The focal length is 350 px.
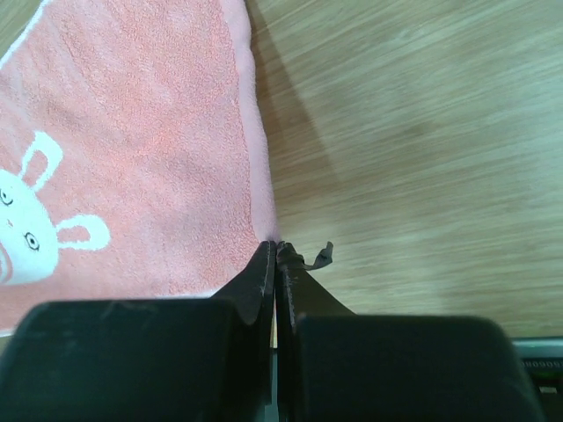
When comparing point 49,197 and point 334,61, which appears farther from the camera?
point 49,197

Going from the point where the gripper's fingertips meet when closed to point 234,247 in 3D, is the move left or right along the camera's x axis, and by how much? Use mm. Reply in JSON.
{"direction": "left", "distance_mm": 31}

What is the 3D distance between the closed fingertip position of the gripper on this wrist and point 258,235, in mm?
81

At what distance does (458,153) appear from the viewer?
171 millimetres

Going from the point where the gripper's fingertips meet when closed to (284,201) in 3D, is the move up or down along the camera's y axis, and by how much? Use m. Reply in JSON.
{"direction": "up", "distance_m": 0.024}

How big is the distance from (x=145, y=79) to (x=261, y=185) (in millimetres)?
106

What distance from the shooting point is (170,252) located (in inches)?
10.54

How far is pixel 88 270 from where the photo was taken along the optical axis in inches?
12.69

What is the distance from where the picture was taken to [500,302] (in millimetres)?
185

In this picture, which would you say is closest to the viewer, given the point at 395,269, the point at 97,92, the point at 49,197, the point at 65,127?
the point at 395,269

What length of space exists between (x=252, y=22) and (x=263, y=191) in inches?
3.84

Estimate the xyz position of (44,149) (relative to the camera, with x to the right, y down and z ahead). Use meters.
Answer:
(-0.203, -0.053, 0.291)

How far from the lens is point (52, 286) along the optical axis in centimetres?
35.3

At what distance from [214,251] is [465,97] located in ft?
0.594

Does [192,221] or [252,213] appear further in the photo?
[192,221]

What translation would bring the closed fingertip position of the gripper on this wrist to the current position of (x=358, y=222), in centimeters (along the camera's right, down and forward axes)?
(4.7, -1.1, 5.4)

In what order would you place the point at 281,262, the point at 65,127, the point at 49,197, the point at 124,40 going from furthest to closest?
the point at 49,197, the point at 65,127, the point at 124,40, the point at 281,262

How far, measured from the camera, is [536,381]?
17.6 centimetres

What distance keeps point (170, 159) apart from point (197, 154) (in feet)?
0.079

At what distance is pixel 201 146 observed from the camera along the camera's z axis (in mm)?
227

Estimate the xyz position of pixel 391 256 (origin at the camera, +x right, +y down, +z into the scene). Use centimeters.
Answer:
(6.4, 2.7, 20.2)

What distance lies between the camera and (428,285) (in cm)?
19.9

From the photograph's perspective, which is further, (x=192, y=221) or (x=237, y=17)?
(x=192, y=221)

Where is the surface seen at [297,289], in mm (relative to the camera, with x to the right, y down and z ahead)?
(4, 22, 94)

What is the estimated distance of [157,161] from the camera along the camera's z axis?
24.5 centimetres

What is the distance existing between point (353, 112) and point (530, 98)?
0.261ft

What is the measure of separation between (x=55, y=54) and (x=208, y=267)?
0.196 metres
